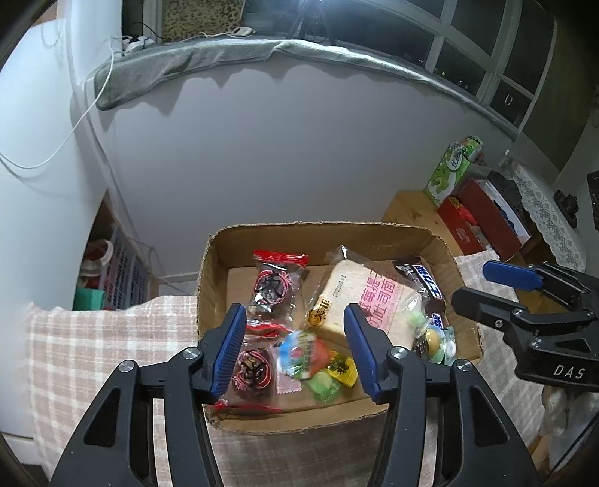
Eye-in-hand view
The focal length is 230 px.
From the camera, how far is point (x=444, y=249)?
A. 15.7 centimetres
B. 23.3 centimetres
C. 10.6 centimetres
B
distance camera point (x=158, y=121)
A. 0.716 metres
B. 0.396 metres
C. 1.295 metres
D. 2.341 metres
B
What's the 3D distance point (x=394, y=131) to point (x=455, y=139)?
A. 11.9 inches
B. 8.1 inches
A
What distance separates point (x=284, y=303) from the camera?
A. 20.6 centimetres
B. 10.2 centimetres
A
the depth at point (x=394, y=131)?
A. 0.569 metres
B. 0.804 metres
A
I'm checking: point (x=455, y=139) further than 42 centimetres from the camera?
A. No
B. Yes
B
